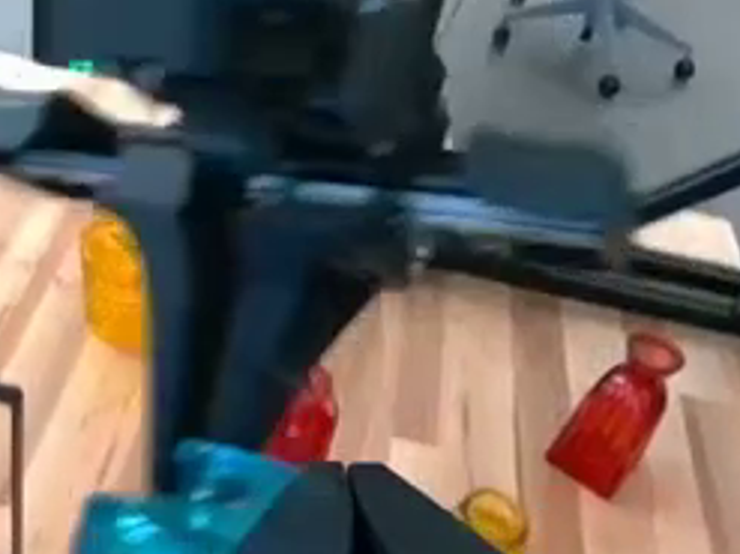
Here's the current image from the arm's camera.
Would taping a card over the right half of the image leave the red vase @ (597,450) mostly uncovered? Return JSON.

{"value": "no"}

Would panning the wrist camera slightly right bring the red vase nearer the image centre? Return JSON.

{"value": "yes"}

